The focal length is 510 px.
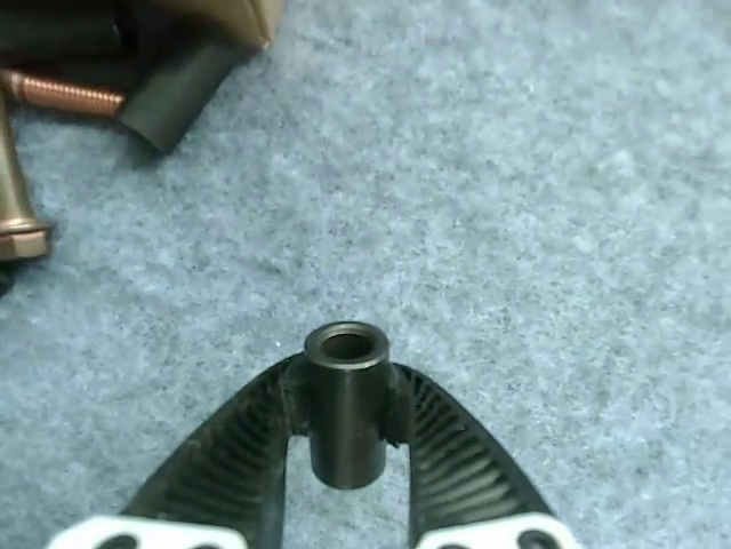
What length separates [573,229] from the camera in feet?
0.54

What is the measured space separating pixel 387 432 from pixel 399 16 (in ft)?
0.41

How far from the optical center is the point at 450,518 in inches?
3.15

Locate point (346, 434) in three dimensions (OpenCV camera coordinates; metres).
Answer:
(-0.007, 0.035, 0.114)

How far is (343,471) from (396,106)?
0.352ft

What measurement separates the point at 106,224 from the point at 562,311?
0.468 feet

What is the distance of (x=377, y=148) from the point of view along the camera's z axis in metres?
0.16

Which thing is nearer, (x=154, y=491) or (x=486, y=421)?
(x=154, y=491)

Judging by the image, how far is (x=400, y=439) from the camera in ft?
0.35

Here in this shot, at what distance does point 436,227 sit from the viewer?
16.1 cm

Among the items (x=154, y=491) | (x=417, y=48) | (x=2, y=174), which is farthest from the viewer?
(x=417, y=48)

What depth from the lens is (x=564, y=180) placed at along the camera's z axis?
0.17 meters

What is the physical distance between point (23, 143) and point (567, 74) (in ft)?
0.55

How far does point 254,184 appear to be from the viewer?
15.8 cm

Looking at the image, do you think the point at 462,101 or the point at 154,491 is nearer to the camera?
the point at 154,491

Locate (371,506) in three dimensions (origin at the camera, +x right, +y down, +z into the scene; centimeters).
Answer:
(-0.2, 7.1, 15.9)

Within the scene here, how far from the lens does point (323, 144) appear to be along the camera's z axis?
6.27 inches

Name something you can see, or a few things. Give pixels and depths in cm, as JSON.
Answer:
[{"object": "black sleeve", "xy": [346, 442], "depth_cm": 11.5}, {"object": "bolt", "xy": [63, 93], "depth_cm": 14.8}]
